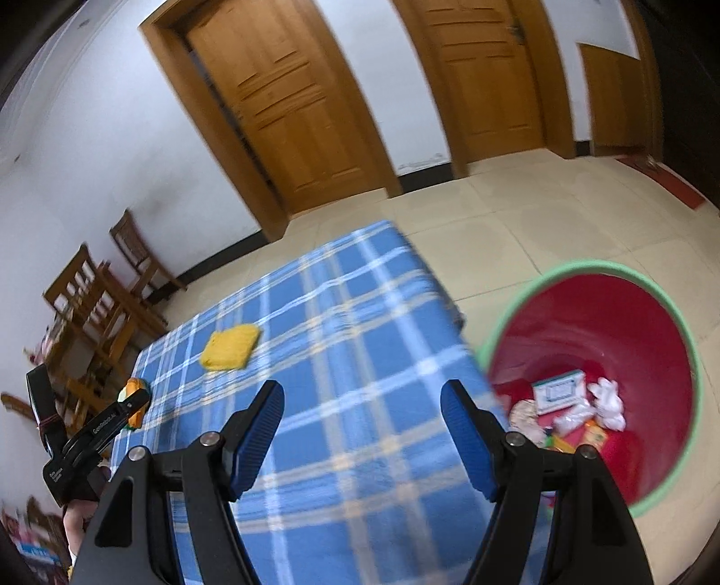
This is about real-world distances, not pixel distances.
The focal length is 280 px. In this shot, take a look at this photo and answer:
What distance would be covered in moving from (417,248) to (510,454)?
122.2 centimetres

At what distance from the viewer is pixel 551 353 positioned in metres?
0.303

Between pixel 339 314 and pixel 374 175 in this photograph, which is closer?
pixel 339 314

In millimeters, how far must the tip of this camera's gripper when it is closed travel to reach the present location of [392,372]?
88

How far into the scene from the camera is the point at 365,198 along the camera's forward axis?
69.47 inches

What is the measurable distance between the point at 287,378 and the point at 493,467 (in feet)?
0.716

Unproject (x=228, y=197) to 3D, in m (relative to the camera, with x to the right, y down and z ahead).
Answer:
(-0.890, -0.776, 1.596)

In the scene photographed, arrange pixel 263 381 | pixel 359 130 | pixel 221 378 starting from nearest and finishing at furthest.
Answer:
pixel 263 381
pixel 221 378
pixel 359 130

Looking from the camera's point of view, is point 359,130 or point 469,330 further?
point 359,130

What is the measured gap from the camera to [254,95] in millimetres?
1318

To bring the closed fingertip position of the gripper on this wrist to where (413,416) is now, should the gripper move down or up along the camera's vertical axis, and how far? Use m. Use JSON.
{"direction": "down", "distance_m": 0.037}

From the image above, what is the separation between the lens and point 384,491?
15.4 centimetres

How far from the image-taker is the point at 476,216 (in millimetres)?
1218

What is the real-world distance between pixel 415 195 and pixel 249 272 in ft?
3.884

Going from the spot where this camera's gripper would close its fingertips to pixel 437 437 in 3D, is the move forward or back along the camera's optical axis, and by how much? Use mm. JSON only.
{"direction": "forward", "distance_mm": 37}

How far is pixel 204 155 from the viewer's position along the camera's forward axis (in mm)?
1346

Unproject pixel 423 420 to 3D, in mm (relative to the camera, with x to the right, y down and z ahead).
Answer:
(43, 74, 178)

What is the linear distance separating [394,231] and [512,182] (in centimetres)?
143.2

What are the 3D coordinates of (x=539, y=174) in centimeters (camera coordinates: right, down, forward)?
(108.5, -83.9, 126.6)

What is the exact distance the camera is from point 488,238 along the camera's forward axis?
109.0cm

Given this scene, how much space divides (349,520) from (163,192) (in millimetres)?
2190

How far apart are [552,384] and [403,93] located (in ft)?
5.015

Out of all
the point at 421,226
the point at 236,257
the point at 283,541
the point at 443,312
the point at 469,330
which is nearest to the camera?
the point at 283,541

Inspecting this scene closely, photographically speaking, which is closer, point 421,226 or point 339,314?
point 339,314

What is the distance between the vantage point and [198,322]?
0.403m

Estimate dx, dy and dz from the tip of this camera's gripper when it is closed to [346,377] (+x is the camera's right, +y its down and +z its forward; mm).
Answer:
(-13, 17, 98)

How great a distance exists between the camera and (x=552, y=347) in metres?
0.293
